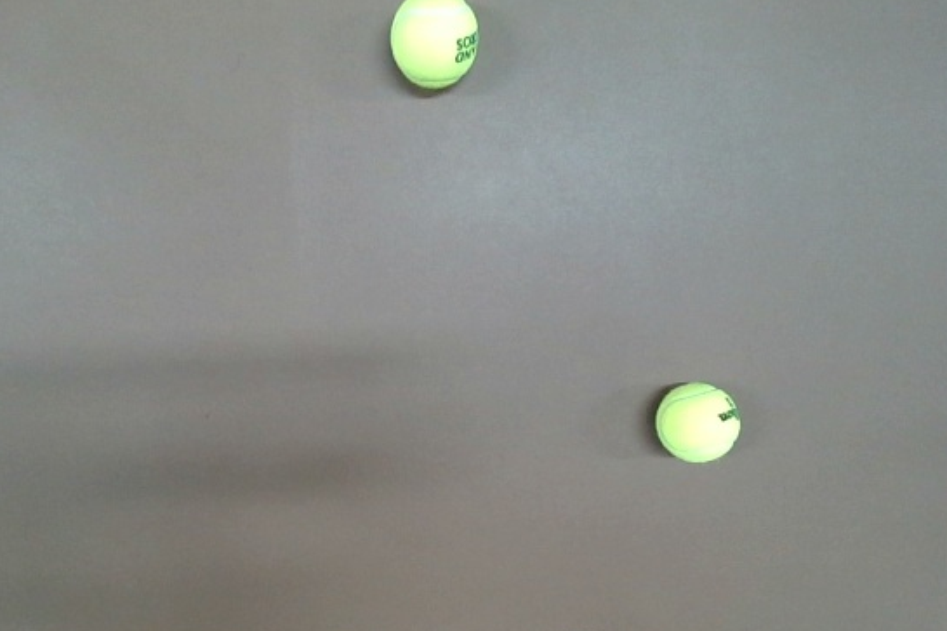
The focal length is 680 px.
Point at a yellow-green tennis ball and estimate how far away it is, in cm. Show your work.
Pixel: (435, 32)
Edge pixels: (391, 37), (476, 37)
Size in the image = 476 − 391 = 85 px
Actual size ≈ 6.5 cm
Distance = focal length × actual size ÷ size in the image = 680 × 6.5 ÷ 85 = 52.0 cm
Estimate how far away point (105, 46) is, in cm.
55.6
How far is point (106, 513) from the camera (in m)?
0.652
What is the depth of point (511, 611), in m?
0.665
